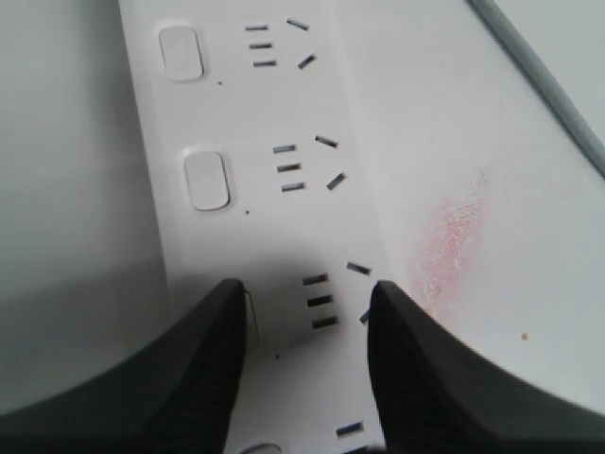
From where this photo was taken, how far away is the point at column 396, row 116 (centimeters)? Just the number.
19.3

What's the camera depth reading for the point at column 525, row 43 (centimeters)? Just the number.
21.5

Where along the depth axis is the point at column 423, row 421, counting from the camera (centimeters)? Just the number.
7.5

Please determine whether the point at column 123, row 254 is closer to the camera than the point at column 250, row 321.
no

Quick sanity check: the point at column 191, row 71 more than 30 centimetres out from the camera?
no

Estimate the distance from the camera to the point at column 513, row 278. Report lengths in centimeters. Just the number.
18.9

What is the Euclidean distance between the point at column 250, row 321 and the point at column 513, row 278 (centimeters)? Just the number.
11.6

